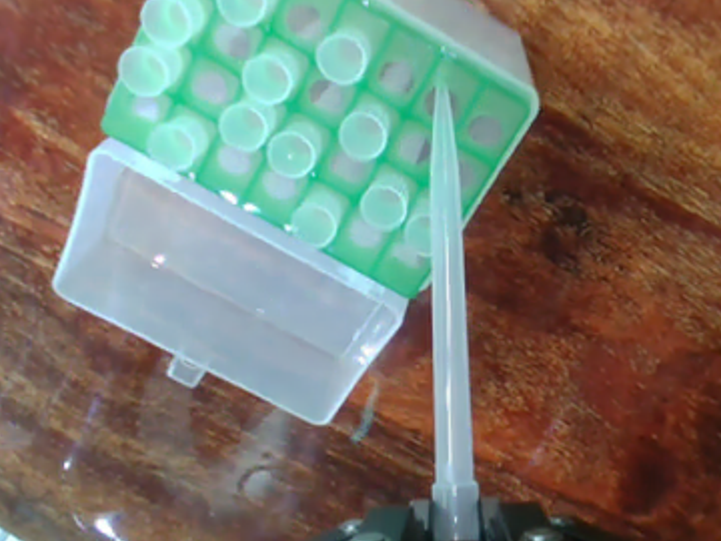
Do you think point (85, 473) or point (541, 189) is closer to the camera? Point (541, 189)
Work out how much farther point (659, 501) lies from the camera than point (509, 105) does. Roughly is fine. 21 cm
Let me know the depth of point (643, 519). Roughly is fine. 51 cm
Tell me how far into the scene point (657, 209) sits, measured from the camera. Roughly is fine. 43 cm
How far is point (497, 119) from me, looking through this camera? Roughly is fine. 29 cm
